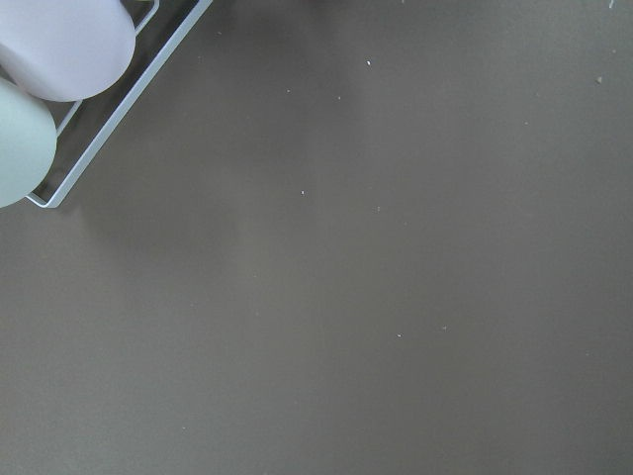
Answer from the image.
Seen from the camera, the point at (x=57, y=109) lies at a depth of 33 centimeters.
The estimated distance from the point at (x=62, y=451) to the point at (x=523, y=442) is 36 centimeters.
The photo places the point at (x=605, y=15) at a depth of 35 centimeters.
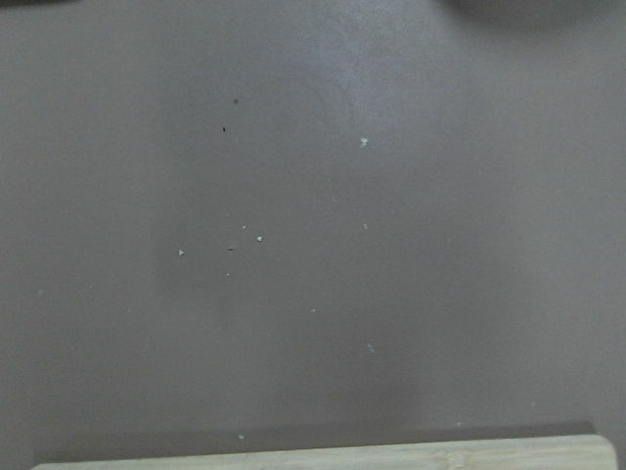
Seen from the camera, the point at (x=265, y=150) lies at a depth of 29 centimeters.
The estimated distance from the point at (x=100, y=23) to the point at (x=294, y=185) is 18 centimeters.
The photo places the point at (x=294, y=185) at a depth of 28 centimeters.
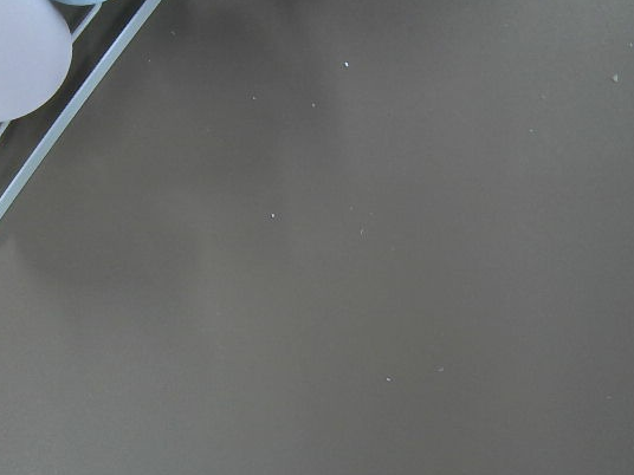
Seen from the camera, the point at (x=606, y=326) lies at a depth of 37 centimeters.
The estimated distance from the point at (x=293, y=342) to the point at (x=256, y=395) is 4 centimeters.
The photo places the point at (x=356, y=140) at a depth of 36 centimeters.
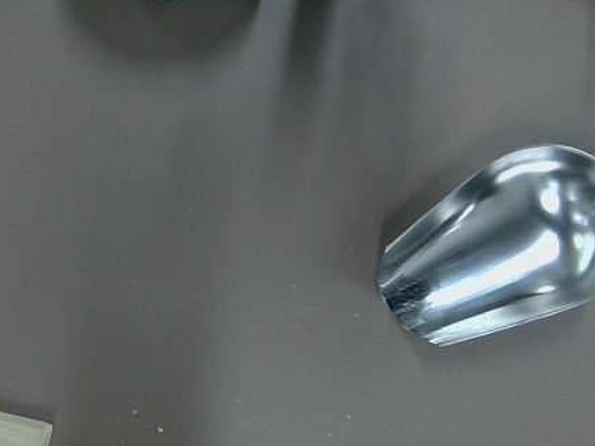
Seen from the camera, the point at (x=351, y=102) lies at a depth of 42 centimeters.
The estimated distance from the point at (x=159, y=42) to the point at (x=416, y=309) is 24 centimeters.
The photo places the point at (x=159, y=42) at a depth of 42 centimeters.
